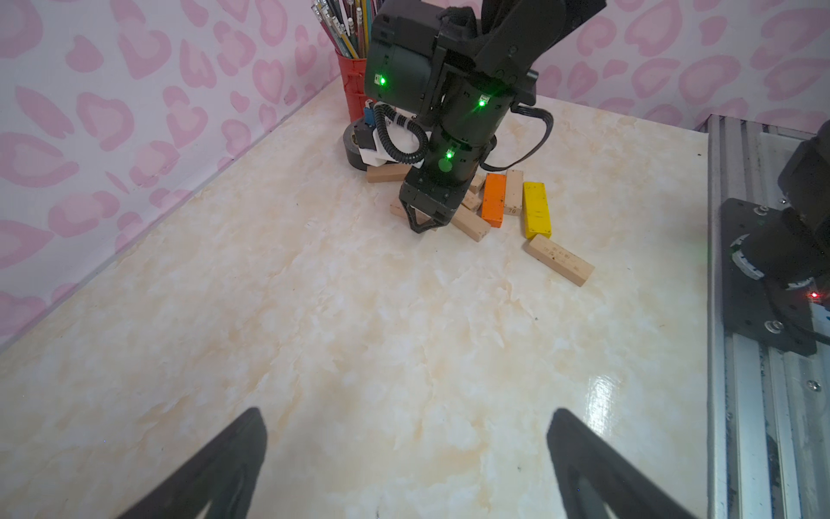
Prompt: If someone looks at this photo as it is, which side, left or right, should they search for the lone wood block at <560, 261>?
a) left
b) right
Response: b

Prompt: If the robot shifts sideways to the camera's right, does it go toward or away from the lone wood block at <560, 261>?
a) toward
b) away from
Response: a

